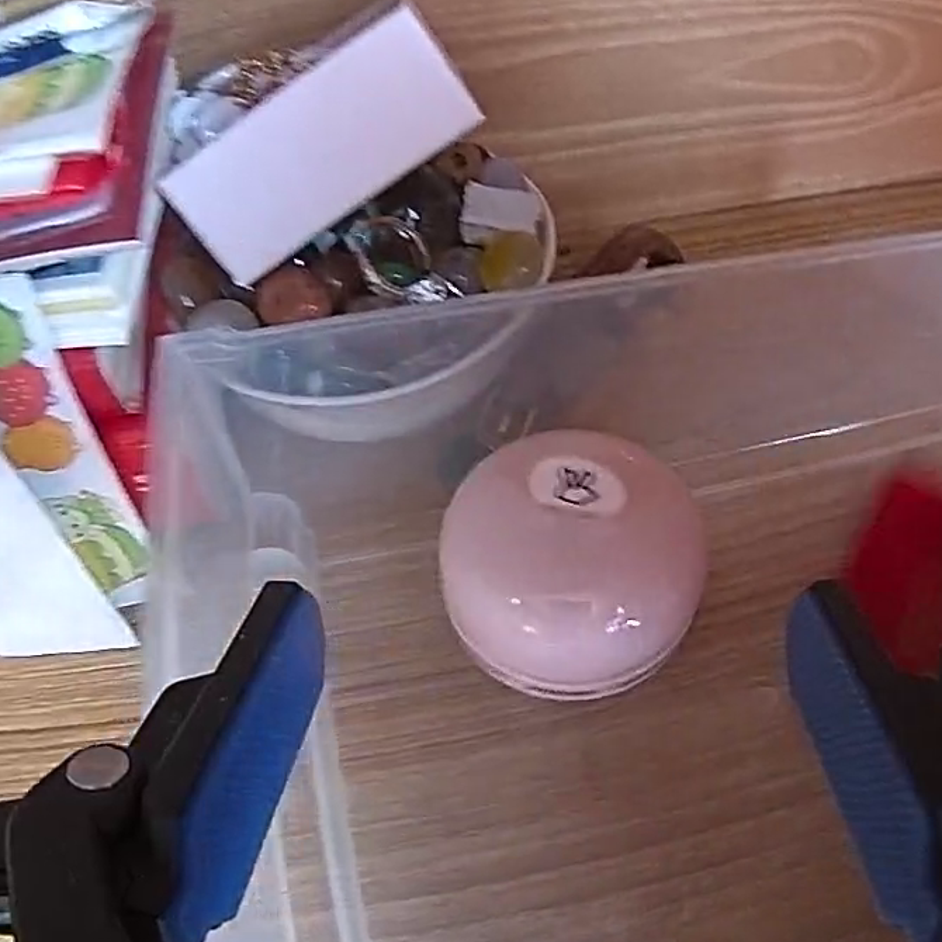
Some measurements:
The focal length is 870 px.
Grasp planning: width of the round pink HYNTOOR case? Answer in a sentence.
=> The round pink HYNTOOR case has a width of 6.0 centimetres.
